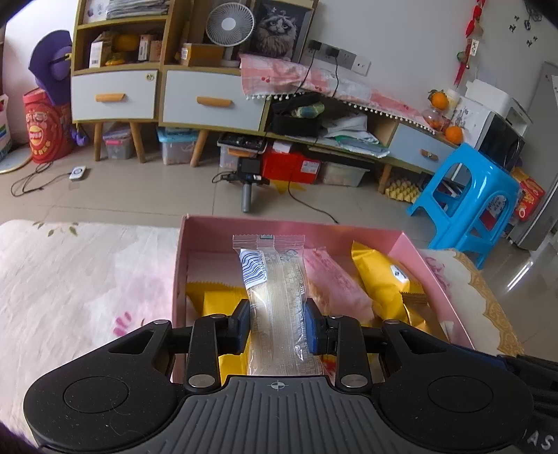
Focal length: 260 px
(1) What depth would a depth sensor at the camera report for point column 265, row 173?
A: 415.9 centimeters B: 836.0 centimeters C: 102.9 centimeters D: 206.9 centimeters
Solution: C
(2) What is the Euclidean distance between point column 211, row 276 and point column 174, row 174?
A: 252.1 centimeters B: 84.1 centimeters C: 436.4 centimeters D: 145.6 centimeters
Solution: B
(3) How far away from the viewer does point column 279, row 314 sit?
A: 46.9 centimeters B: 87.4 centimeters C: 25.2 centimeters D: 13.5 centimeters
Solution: D
